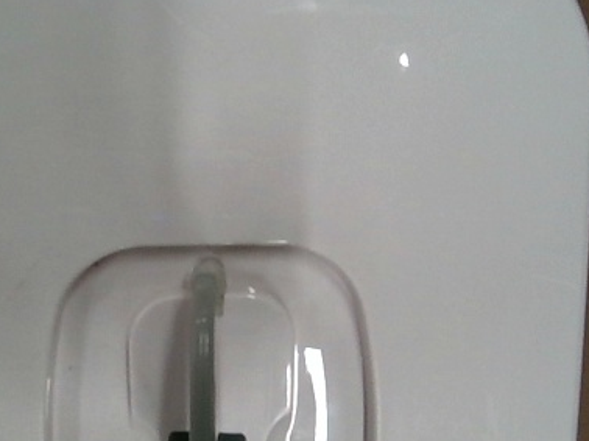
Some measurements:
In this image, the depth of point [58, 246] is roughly 0.17 m.
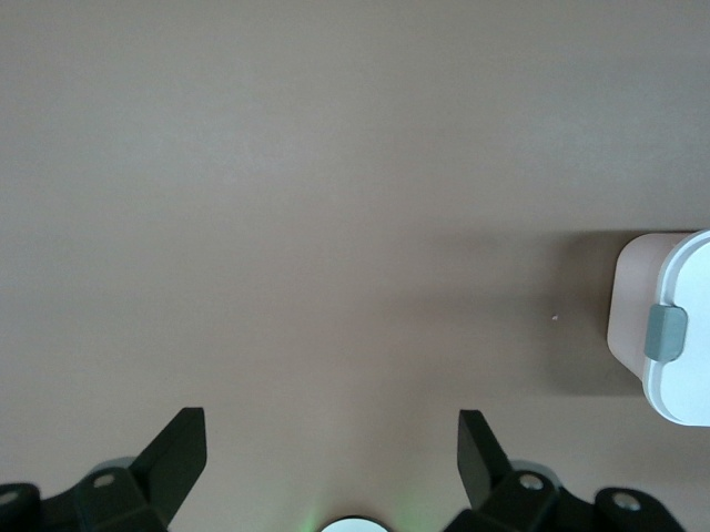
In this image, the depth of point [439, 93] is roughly 0.58 m.
